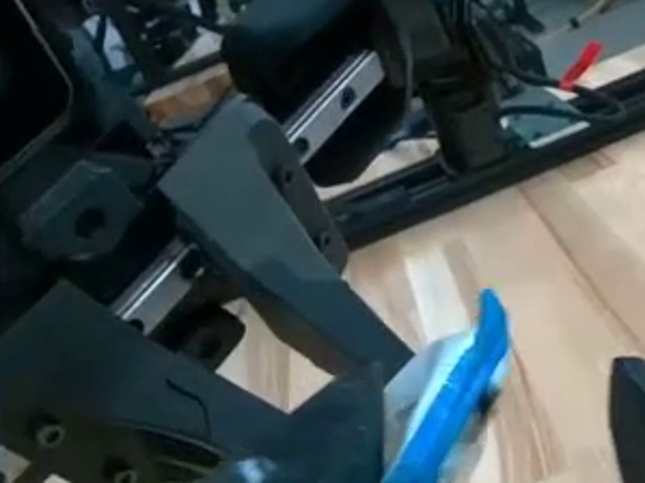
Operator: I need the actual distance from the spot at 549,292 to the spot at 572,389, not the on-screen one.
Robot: 8.7 centimetres
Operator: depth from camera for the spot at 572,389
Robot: Maybe 31.6 centimetres.
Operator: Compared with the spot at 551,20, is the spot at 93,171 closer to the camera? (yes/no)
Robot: yes
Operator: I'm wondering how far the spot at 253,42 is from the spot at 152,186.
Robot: That's roughly 4.1 centimetres.
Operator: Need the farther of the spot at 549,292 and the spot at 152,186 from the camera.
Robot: The spot at 549,292, I'd say.
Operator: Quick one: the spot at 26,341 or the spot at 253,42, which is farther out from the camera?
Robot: It's the spot at 253,42.
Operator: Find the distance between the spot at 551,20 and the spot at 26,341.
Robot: About 418.8 centimetres.
